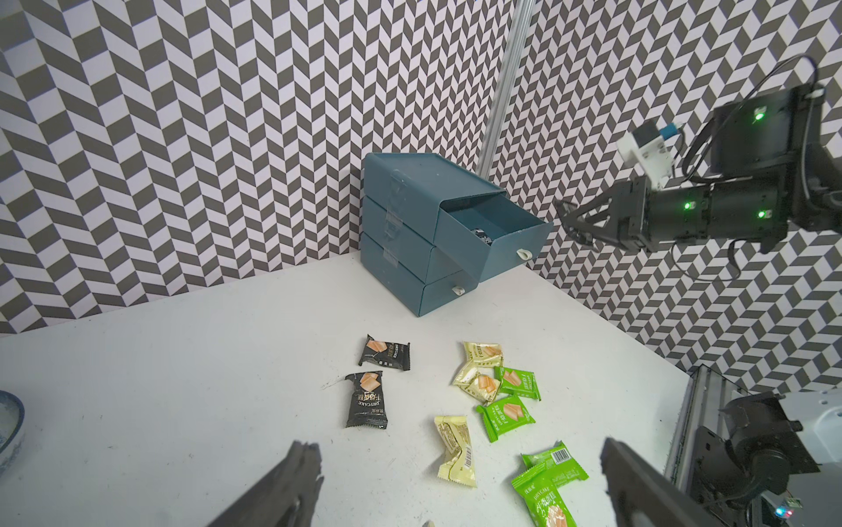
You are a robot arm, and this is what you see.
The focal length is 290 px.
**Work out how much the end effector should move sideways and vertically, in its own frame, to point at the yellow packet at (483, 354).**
7.7 centimetres right, 26.5 centimetres down

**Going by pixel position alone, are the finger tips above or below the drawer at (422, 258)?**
below

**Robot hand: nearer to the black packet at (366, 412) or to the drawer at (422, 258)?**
the black packet

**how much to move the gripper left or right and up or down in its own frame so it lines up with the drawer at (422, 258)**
3.2 centimetres left, 11.8 centimetres down

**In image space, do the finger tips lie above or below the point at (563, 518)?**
above

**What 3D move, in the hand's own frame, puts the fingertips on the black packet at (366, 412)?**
10.0 centimetres left, 24.1 centimetres down, 21.4 centimetres forward

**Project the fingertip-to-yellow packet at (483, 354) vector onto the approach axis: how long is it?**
35.2 centimetres

